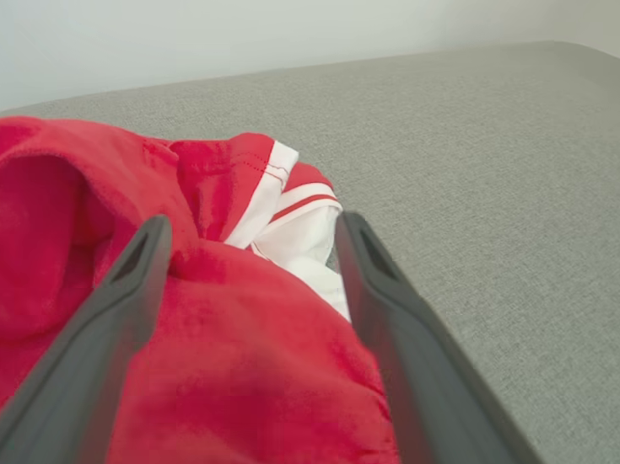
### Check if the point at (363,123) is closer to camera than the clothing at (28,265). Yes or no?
No

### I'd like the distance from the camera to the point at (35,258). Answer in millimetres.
126 millimetres

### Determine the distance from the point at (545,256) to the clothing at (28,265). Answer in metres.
0.301 metres

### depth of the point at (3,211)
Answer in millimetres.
117 millimetres

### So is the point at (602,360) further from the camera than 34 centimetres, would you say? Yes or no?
No

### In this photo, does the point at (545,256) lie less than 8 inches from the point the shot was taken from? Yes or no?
No

